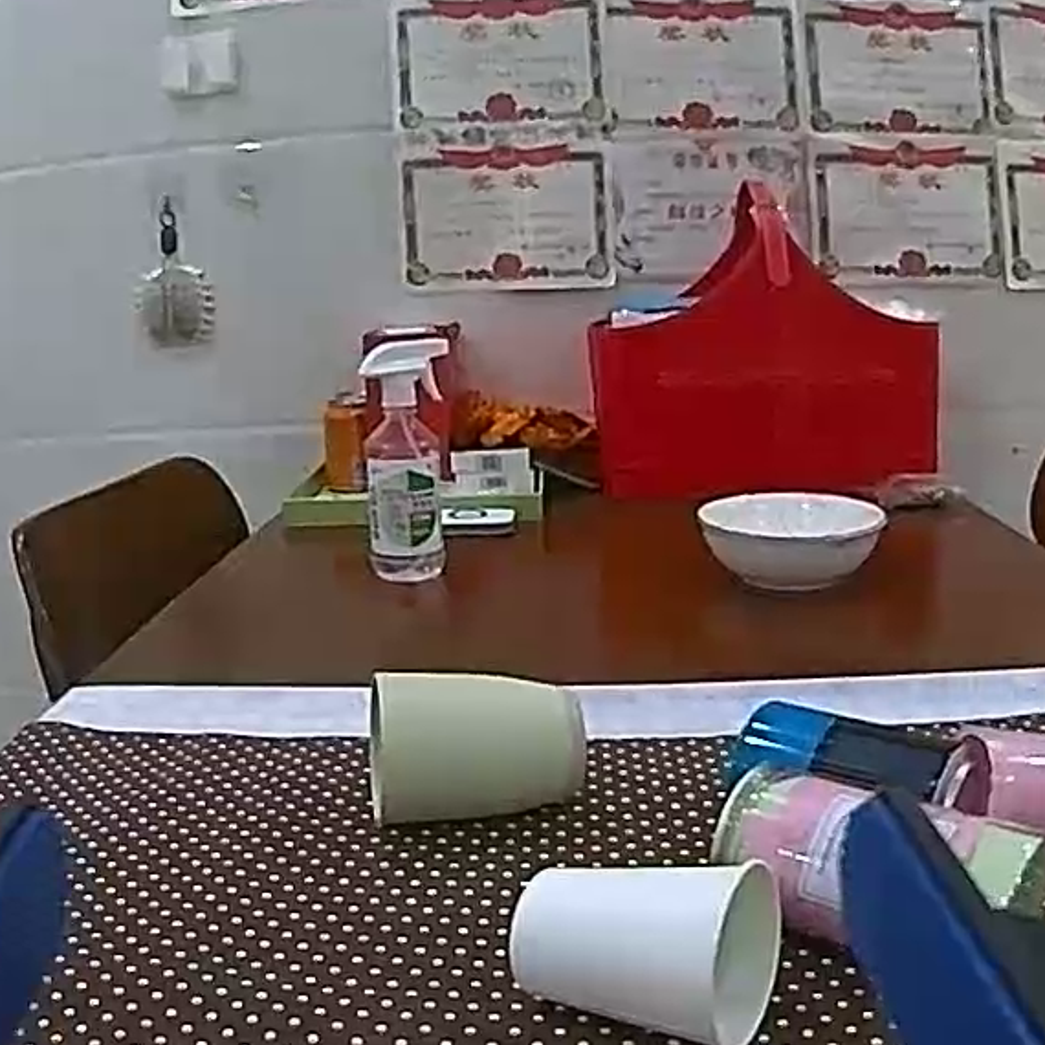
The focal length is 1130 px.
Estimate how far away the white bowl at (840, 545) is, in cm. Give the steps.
True size ≈ 14.6 cm
Opposite edges: (706, 541), (875, 541)
Size in the image = 875 - 706 = 169 px
Distance from the camera = focal length * true size / size in the image = 1130 * 14.6 / 169 = 97.6 cm
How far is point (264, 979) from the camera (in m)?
0.45
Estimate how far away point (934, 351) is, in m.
1.25
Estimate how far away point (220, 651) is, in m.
0.86
